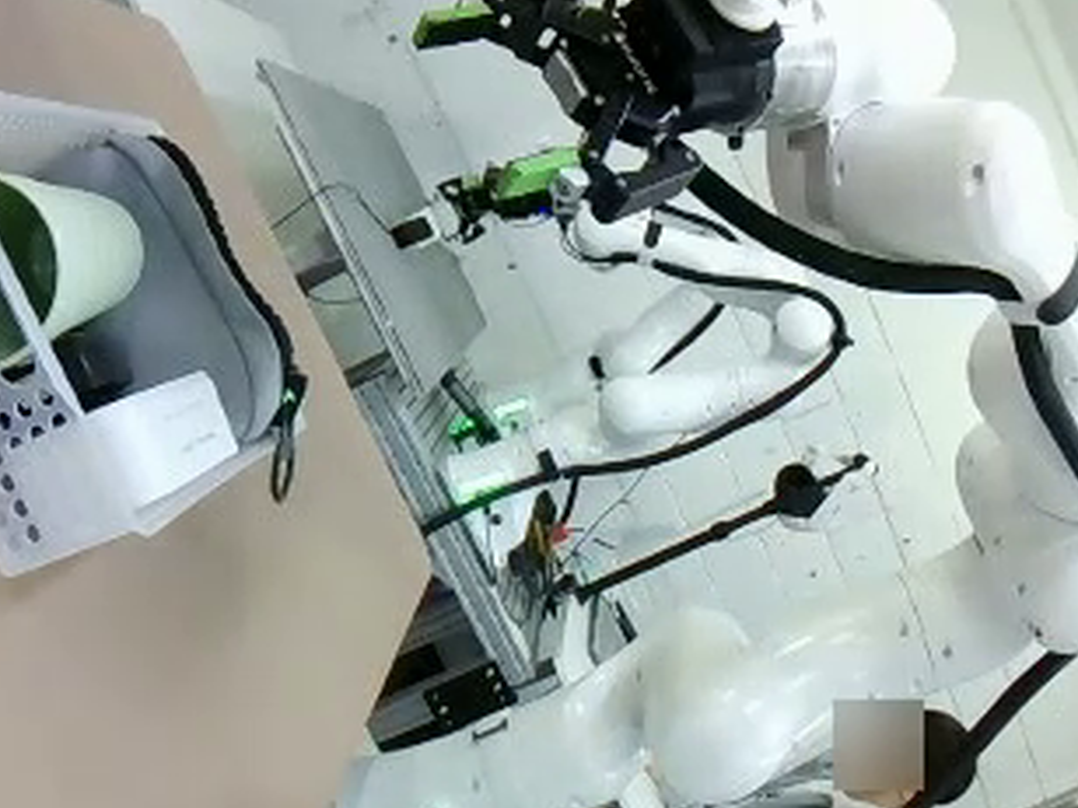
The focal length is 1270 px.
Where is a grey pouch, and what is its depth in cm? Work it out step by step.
Pixel: (194, 313)
Edge pixels: (109, 362), (249, 283)
Apparent size = √((249 − 109)² + (362 − 283)²) = 161 px
True size ≈ 8.9 cm
Depth = focal length × true size ÷ apparent size = 1270 × 8.9 ÷ 161 = 70.2 cm
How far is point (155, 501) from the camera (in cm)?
54.5
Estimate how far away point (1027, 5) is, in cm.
251.9
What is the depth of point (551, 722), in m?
1.062
